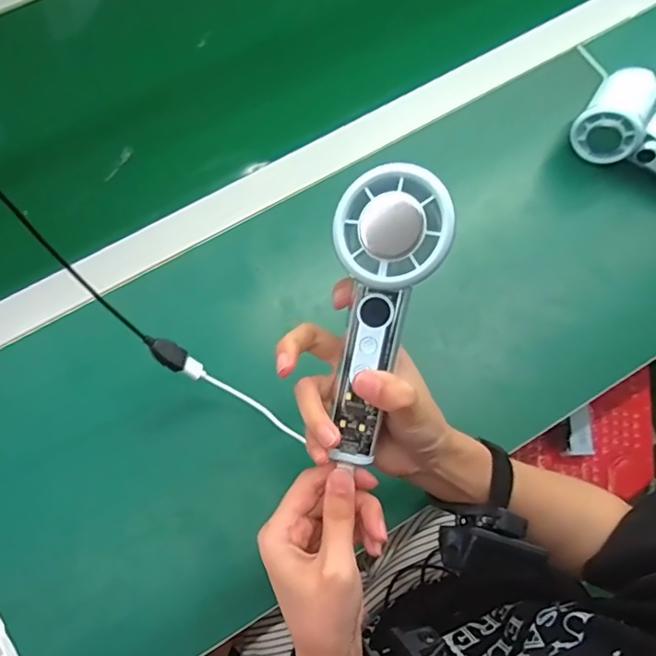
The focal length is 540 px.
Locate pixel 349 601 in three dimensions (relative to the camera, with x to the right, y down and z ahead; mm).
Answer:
(11, 145, 267)

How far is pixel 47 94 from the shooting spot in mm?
781

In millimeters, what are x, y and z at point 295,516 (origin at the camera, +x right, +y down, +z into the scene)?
(-19, 108, 293)

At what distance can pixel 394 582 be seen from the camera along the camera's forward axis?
1.706 feet

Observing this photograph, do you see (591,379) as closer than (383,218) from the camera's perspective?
No

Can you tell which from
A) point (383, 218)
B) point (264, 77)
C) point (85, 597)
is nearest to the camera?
point (383, 218)

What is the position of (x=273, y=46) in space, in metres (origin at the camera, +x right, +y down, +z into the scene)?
(-0.089, -0.409, 0.866)

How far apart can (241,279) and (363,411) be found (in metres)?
0.218

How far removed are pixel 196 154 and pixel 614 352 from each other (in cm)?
71.0

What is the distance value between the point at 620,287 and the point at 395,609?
0.356 m

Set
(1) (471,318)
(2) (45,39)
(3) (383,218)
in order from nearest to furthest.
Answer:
(3) (383,218), (1) (471,318), (2) (45,39)

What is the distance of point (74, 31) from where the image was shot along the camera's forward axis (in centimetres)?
76.3

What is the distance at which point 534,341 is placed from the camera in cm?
50.0

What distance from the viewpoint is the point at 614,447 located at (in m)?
0.785

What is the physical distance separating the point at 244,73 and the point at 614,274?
62.7cm

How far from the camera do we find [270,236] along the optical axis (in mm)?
470

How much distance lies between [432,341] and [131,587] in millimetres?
321

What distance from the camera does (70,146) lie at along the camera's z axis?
2.739ft

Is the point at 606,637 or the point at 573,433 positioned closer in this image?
the point at 606,637

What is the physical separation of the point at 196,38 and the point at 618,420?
81.5cm

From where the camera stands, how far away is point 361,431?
29.8 centimetres

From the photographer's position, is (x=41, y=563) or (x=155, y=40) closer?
(x=41, y=563)

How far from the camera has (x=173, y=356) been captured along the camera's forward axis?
1.286 feet
